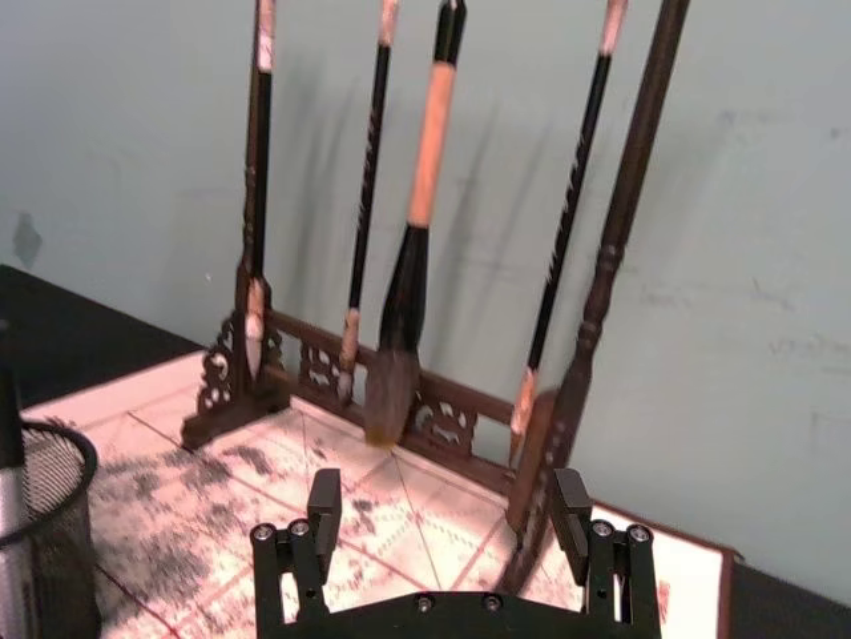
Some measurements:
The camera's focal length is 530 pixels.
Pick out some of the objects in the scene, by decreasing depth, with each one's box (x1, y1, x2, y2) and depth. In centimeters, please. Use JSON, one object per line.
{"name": "calligraphy brush", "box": [243, 0, 275, 378], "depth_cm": 33.8}
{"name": "white calligraphy practice mat", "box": [25, 354, 733, 639], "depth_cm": 31.6}
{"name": "calligraphy brush", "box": [364, 0, 467, 447], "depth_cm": 30.4}
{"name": "calligraphy brush", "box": [509, 0, 628, 466], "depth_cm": 27.5}
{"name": "black mesh pen holder", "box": [0, 422, 101, 639], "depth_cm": 20.0}

